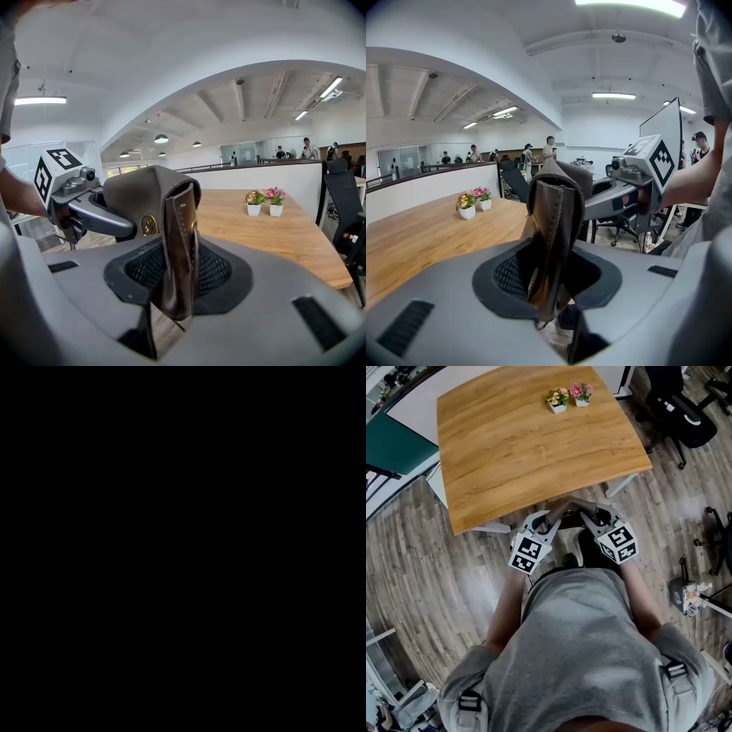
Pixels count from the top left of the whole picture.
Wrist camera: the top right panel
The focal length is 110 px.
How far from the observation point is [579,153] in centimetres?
420.9

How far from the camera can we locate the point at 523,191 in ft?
5.027

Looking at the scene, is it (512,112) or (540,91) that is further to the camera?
(512,112)

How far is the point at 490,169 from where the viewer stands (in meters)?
1.258

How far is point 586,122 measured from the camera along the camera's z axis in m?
3.839

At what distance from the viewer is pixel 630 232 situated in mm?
1374

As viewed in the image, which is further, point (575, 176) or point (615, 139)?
point (615, 139)

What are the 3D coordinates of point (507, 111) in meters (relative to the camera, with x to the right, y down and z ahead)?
(-1.593, -2.776, 3.569)

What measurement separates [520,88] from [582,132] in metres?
3.010

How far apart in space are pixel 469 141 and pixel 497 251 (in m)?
7.070

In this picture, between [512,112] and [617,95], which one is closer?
[617,95]

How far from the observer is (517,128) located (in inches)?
188.73

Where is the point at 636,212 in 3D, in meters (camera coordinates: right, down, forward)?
(0.155, 0.052, 0.160)

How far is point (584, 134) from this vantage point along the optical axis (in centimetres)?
396.9

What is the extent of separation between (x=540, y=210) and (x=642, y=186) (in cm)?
14.8

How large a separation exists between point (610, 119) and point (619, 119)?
33.5 cm

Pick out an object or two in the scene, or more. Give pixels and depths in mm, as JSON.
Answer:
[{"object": "strap", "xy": [553, 214], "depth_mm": 76}]

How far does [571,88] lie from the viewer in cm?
278.7
